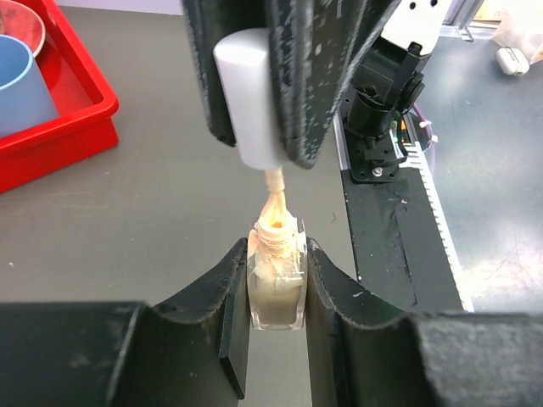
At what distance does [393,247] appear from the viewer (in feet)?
1.314

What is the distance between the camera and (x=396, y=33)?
0.347m

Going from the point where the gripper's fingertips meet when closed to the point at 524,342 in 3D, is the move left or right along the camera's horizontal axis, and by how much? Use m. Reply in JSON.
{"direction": "right", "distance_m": 0.023}

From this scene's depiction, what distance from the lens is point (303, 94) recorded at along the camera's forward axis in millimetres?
69

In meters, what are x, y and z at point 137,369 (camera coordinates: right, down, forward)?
(-0.017, 0.020, 0.039)

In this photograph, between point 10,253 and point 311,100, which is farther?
point 10,253

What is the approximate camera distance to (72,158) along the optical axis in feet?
1.323

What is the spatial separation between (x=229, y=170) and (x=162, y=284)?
0.546 ft

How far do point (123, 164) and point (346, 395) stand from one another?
42.7 centimetres

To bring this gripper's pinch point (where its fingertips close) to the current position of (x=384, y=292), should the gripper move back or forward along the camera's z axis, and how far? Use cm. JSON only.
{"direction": "forward", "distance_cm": 22.1}

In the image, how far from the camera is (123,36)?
553 millimetres

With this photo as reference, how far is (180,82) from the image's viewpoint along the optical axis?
51.0 centimetres

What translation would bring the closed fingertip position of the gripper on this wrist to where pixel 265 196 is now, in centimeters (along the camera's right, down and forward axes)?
(-1.3, -2.9, 27.2)

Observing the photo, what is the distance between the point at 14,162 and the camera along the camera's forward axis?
35.6cm

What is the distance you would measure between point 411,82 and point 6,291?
488mm

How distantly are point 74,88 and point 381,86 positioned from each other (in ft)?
1.389

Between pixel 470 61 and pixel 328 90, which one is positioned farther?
pixel 470 61

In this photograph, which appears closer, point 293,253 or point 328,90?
point 328,90

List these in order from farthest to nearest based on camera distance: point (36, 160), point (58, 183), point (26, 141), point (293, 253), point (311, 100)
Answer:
point (58, 183) → point (36, 160) → point (26, 141) → point (293, 253) → point (311, 100)

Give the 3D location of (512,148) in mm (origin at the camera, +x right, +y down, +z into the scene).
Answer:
(367, -86, 508)

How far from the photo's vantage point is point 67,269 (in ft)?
1.145

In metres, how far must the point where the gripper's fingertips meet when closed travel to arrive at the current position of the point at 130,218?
0.293

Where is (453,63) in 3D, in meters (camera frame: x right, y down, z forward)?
(0.328, -0.261, 0.606)

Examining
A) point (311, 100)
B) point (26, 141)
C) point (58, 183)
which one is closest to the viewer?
point (311, 100)

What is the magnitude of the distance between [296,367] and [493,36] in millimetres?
722

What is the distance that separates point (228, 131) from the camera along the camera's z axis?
0.283 ft

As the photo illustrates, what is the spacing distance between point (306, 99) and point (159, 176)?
1.252 ft
